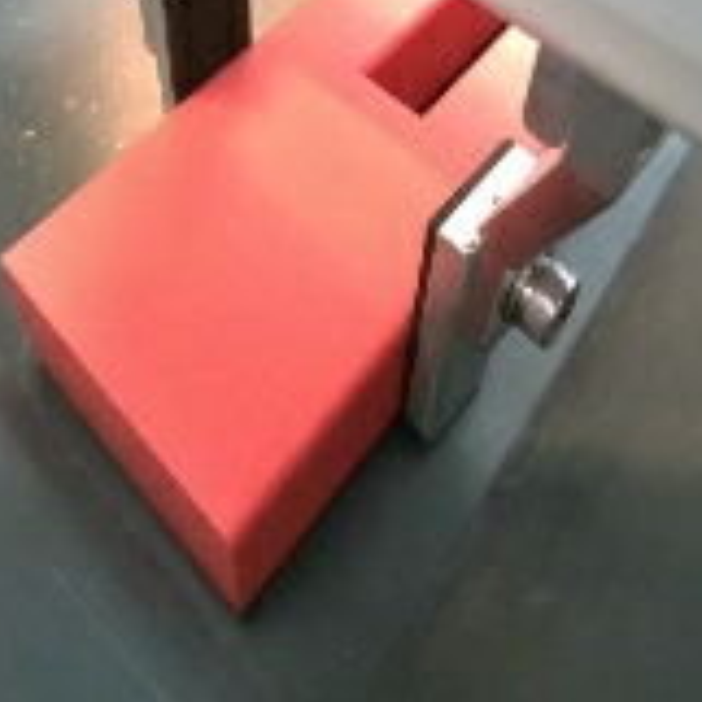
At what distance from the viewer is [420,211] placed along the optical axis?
13.9cm

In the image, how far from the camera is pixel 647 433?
0.347ft

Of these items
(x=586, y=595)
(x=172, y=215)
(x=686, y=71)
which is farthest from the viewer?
(x=172, y=215)

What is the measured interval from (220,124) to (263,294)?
38 mm

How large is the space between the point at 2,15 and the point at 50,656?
0.162 meters

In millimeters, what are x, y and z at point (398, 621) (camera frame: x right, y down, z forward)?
(8, 36, 120)

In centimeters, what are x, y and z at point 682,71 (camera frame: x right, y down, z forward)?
(3.0, -1.9, 6.7)

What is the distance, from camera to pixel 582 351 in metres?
0.139

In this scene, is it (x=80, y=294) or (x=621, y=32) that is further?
(x=80, y=294)

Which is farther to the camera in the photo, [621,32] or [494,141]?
[494,141]

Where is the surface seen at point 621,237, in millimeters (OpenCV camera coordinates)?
(62, -20, 165)

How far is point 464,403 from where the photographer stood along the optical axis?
0.457ft

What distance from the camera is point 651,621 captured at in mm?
82

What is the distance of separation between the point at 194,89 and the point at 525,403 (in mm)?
92

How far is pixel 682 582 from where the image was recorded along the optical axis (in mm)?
83

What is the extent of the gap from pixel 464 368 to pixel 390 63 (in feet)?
0.216

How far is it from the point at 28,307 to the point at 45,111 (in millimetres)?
66

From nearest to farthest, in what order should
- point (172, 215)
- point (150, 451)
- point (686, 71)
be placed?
point (686, 71), point (150, 451), point (172, 215)

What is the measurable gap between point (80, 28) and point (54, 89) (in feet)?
0.068

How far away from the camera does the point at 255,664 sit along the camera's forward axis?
0.114 m

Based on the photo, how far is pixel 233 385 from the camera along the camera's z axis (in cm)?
11.7

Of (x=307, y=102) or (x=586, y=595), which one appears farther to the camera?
(x=307, y=102)

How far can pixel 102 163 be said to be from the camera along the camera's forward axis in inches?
6.57
